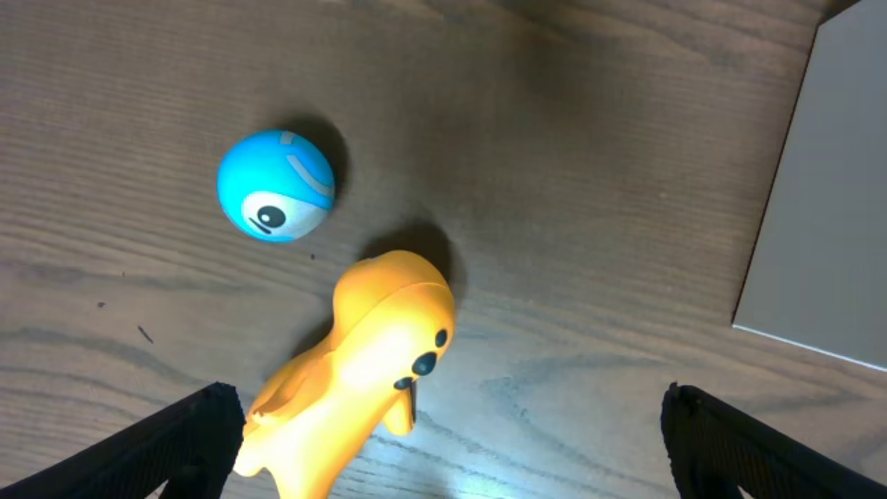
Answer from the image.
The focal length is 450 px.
Someone directly in front of the camera, looking back at it, wants to face the blue ball toy @ (275, 186). Should they turn right or left?

Right

Would turning the camera to the right make the blue ball toy @ (275, 186) drift toward the edge of the frame?

Yes

